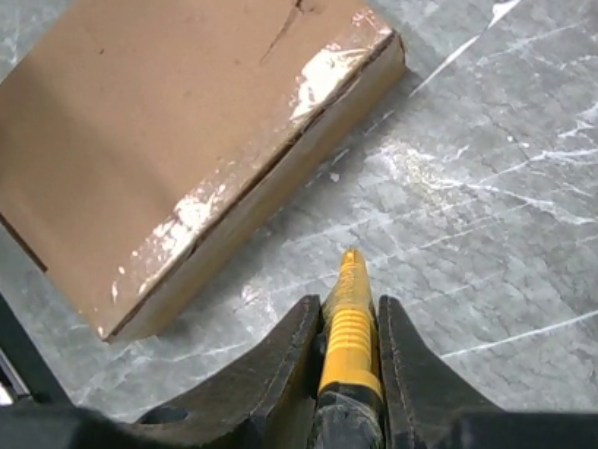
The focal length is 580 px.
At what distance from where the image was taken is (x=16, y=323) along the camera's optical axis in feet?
1.52

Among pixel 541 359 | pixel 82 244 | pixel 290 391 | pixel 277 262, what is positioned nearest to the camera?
pixel 290 391

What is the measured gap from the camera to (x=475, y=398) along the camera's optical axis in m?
0.08

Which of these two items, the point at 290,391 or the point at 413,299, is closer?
the point at 290,391

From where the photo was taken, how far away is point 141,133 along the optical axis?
37.6 centimetres

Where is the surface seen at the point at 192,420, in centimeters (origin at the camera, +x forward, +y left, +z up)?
(7.3, 1.3, -2.5)

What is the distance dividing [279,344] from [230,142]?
26.2cm

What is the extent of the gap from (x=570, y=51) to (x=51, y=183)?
350 millimetres

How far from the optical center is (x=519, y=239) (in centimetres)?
36.0

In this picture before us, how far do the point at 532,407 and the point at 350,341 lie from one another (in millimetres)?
282

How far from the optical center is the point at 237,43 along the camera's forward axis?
366 mm

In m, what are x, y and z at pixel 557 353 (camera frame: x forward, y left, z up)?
(0.344, -0.163, -0.081)

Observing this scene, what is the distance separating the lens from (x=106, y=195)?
1.239 feet

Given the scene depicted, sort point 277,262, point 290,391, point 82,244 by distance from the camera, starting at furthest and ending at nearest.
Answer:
point 277,262 > point 82,244 > point 290,391

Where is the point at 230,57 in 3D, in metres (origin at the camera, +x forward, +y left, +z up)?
(0.366, 0.041, 0.103)

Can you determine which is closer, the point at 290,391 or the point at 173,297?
the point at 290,391

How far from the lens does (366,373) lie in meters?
0.10

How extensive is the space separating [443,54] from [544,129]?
86 millimetres

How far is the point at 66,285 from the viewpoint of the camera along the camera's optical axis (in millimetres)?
379

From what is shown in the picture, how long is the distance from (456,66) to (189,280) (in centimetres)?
23.0

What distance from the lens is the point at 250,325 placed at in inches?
16.00

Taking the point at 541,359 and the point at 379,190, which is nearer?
the point at 541,359

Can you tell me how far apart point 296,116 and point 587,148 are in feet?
0.62
